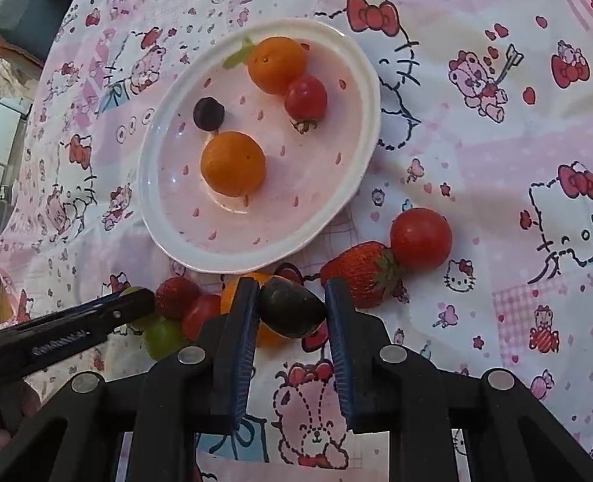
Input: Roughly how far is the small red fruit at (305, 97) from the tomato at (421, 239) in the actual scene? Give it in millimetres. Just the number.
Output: 120
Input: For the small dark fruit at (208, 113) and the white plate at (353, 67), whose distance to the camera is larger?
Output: small dark fruit
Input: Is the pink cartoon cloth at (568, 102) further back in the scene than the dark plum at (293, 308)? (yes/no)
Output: Yes.
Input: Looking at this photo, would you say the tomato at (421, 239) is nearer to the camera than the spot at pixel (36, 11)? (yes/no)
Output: Yes.
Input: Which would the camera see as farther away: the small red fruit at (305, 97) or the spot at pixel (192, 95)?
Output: spot at pixel (192, 95)
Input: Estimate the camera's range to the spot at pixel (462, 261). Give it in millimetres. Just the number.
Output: 168
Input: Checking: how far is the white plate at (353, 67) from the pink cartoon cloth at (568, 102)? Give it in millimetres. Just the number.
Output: 139
